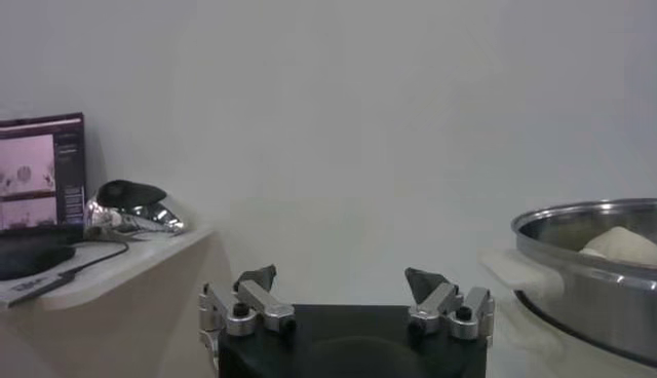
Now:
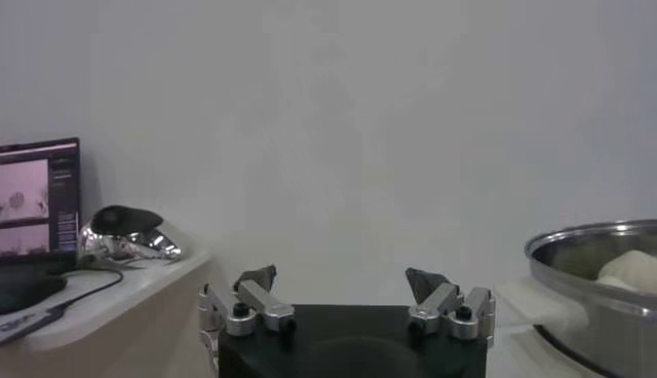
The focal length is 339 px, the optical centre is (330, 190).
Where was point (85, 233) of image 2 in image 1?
[91, 207]
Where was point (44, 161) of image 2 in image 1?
[50, 136]
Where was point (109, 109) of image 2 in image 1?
[112, 85]
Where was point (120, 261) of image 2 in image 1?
[125, 233]
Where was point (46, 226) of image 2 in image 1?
[53, 199]
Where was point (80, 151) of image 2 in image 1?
[85, 126]
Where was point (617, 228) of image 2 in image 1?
[602, 207]
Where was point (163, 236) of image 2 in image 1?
[167, 210]
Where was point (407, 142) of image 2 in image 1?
[405, 121]
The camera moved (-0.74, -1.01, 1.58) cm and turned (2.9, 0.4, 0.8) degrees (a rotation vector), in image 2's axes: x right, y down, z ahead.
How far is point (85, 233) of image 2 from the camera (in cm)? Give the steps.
Match in image 1: (91, 207)
Lens distortion: small
Without the rotation = (91, 207) rotated by (-2.9, -0.4, -0.8) degrees = (87, 228)
Shift in y = 228 − 233 = -5 px, too small to triangulate
Depth by eye ≈ 63.2 cm
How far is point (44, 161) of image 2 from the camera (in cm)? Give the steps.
Match in image 1: (50, 136)
Lens distortion: small
Without the rotation = (50, 136) rotated by (-2.9, -0.4, -0.8) degrees = (47, 157)
Shift in y = 157 − 161 = -4 px, too small to triangulate
Depth by eye ≈ 68.3 cm
